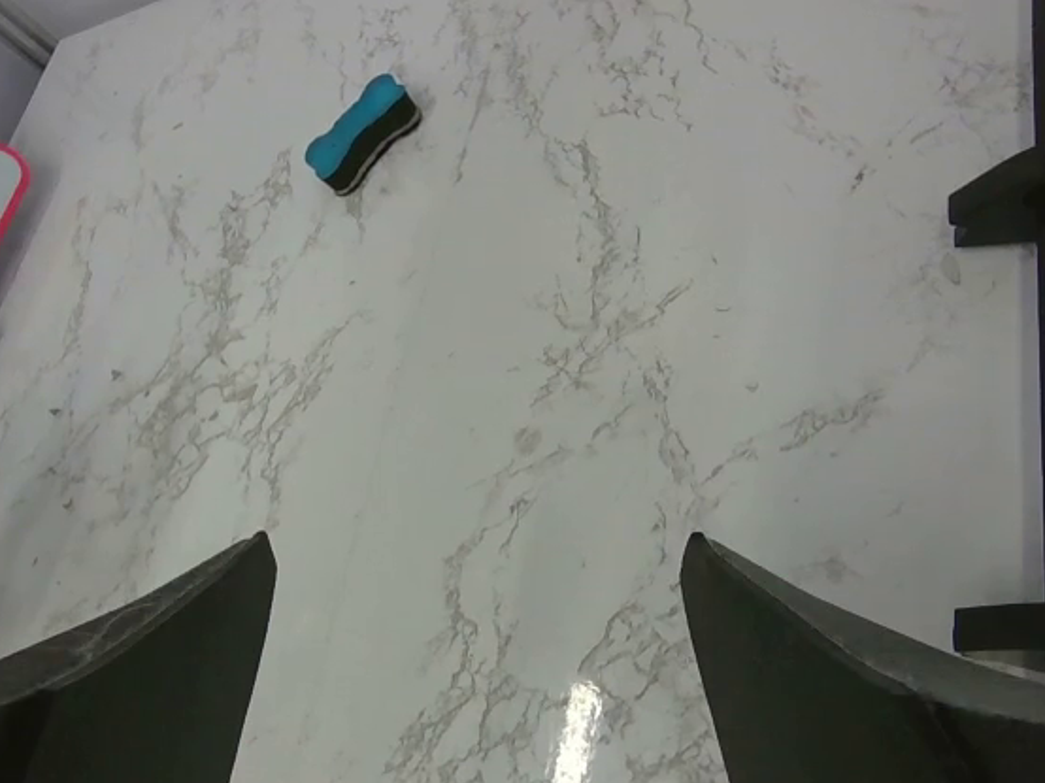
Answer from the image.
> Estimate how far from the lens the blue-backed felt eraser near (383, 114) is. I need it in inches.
Around 16.9 in.
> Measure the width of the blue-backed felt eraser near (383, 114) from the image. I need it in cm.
Close to 3.1 cm.
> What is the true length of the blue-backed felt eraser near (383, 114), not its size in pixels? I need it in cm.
I'd say 6.9 cm.
